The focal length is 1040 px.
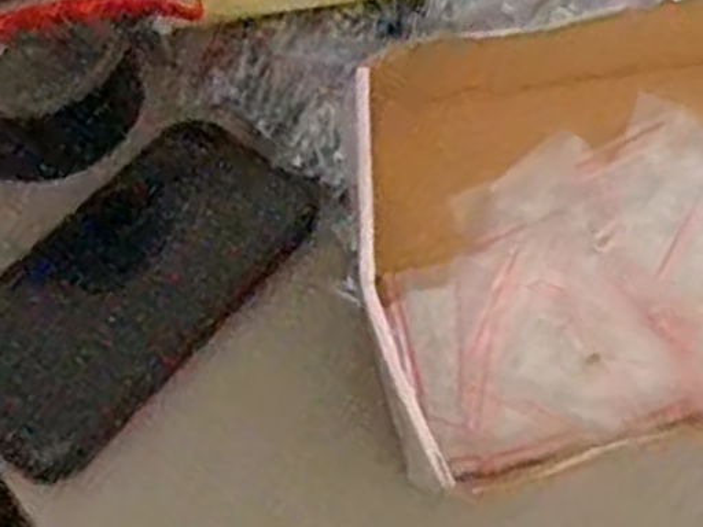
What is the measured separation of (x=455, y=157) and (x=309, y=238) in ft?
0.24

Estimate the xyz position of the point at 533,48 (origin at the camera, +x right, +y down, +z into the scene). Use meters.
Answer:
(0.081, -0.095, 0.448)

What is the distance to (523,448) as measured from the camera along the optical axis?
15.87 inches

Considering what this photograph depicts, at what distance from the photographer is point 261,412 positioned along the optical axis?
0.41 metres

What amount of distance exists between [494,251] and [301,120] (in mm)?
114

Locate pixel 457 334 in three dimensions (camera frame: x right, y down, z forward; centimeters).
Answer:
(4.2, 2.8, 41.1)

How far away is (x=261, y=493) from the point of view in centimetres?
40.3

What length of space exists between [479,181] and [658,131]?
8.7cm

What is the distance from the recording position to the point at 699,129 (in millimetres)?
450

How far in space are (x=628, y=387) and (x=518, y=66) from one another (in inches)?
5.68

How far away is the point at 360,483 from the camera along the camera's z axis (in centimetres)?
40.7

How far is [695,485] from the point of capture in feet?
1.32

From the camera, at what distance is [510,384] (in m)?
0.41

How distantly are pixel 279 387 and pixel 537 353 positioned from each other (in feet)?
0.34

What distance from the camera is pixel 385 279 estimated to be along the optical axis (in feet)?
1.35

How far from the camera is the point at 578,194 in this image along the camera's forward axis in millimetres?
434

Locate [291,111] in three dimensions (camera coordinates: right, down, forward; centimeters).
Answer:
(-2.8, -7.2, 48.8)
